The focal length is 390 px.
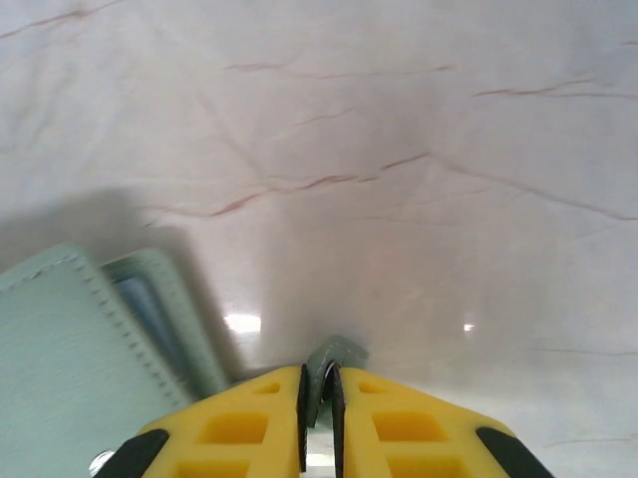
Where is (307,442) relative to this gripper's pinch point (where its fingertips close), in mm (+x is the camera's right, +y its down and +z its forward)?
(-3, 22, 16)

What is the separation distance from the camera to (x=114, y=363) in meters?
0.09

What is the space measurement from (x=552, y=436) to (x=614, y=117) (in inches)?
3.13

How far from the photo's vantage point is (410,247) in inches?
3.61

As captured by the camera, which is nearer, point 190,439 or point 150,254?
point 190,439

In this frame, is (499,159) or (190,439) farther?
(499,159)

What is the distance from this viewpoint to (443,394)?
3.99 inches

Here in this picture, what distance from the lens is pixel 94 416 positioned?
0.308 feet

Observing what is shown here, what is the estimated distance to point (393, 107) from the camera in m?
0.08

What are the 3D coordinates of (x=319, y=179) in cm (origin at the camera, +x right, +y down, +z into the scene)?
(0.1, -1.4, 9.0)

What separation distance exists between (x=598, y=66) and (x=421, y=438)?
0.08 metres

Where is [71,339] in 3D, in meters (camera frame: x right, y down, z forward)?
(-0.055, 0.023, 0.088)

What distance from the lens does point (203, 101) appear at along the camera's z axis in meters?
0.09

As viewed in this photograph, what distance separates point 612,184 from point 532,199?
0.02 m

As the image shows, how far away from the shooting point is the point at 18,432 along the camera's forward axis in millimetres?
95

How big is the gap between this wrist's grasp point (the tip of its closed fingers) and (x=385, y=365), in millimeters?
19

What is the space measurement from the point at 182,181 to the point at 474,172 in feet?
0.22

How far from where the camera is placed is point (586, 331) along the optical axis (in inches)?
3.63

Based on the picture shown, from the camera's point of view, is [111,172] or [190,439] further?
[111,172]

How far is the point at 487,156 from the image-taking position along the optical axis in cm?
8.4

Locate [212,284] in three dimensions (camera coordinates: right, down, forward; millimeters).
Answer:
(-26, 11, 100)

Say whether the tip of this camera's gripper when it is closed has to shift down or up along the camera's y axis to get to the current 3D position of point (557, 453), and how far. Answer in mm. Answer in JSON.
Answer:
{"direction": "down", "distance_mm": 21}

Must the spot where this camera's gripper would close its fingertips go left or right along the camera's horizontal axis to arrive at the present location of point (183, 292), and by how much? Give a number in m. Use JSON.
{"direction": "left", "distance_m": 0.034}

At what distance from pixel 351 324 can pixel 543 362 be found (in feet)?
0.16

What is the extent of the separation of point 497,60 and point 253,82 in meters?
0.05
